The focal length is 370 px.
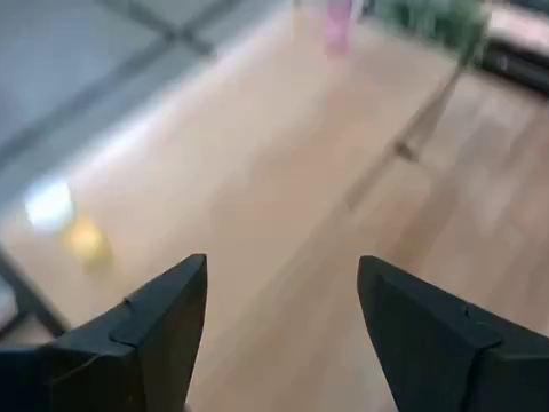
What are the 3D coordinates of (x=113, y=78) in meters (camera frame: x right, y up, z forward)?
(-0.814, 0.645, 1.832)

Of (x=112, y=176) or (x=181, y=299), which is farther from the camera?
(x=112, y=176)

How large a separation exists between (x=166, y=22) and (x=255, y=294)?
2214 mm

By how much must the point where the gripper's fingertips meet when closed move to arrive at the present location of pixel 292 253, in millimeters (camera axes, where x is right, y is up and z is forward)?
(7, -13, 152)

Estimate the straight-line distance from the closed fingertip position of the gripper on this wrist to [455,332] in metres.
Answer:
0.051

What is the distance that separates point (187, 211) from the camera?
280mm

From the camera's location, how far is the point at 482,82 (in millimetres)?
564

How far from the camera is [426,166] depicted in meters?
0.483

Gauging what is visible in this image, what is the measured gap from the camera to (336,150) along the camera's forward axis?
0.307 meters

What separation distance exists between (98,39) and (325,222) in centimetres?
220.2

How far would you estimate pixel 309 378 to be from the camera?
354mm

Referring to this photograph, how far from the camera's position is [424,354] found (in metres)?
0.076

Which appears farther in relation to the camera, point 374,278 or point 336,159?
point 336,159

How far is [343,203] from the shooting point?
0.283 metres

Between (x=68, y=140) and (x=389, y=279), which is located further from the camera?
(x=68, y=140)

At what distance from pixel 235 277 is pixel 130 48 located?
206.2 cm

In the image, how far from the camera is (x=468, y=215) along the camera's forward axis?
44.4 cm

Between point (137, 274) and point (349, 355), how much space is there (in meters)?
0.223

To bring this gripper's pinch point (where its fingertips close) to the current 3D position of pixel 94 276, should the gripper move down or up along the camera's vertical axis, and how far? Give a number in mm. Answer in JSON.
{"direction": "down", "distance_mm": 29}

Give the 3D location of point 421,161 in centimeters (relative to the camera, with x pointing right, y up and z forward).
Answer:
(18.9, 5.7, 48.7)

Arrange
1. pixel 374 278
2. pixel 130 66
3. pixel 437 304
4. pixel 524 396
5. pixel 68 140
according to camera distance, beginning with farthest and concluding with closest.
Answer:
1. pixel 130 66
2. pixel 68 140
3. pixel 374 278
4. pixel 437 304
5. pixel 524 396

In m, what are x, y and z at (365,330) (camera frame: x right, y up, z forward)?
(0.091, -0.125, 0.375)

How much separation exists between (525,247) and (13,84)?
2.232 meters

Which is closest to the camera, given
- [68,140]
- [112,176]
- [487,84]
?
[112,176]

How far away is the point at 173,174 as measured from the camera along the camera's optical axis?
0.298m

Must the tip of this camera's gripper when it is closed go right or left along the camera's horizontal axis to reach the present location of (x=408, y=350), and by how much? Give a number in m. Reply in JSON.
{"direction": "right", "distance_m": 0.025}

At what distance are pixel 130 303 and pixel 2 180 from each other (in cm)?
183.6
